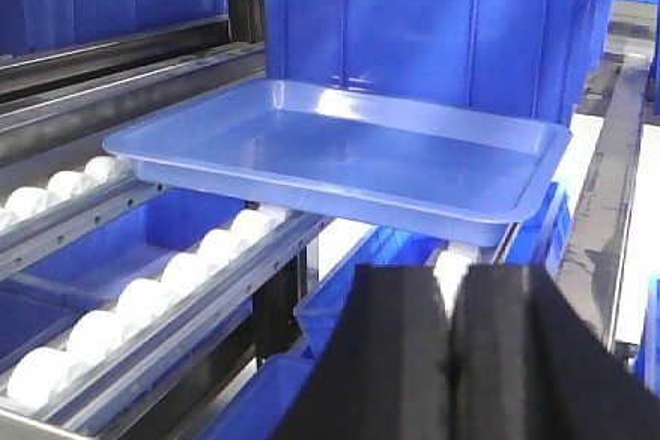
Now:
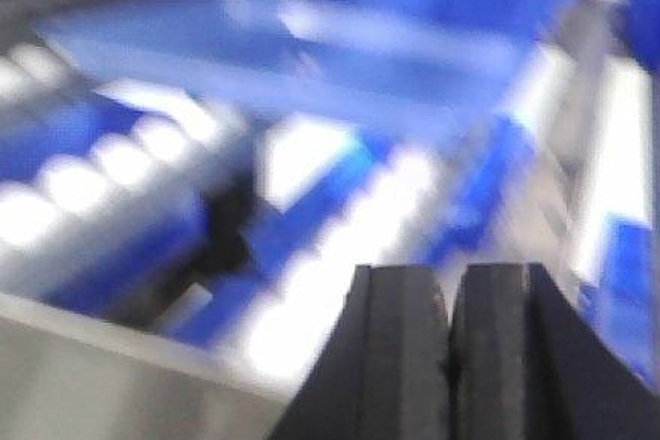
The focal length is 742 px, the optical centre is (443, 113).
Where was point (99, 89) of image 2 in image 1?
[155, 189]
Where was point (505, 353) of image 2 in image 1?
on the gripper
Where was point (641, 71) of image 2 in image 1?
out of view
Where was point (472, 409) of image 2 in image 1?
on the gripper
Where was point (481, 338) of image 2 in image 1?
on the gripper
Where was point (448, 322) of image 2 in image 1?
on the gripper
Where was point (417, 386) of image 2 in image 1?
on the gripper
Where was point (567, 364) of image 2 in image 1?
on the gripper
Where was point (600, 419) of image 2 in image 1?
on the gripper
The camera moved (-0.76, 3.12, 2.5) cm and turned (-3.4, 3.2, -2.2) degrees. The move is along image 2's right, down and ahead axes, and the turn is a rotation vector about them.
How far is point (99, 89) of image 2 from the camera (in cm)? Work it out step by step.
Match in image 1: (155, 189)
Lens distortion: small
Corrected for the turn = (155, 189) rotated by (3.4, -3.2, 2.2) degrees = (106, 134)
Shift in y = 134 - 89 = 45 px
Pixels from centre = 134 - 113 = 21 px
Depth = (focal length * move down - pixels from centre * move ahead) / shift = (742 * 3.12 - 21 * 2.5) / 45 = (2315.04 - 52.5) / 45 = 2262.54 / 45 = 50.3 cm
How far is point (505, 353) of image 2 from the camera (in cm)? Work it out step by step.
Match in image 1: it moves with the camera, so can't triangulate
Depth ~ 9.1 cm
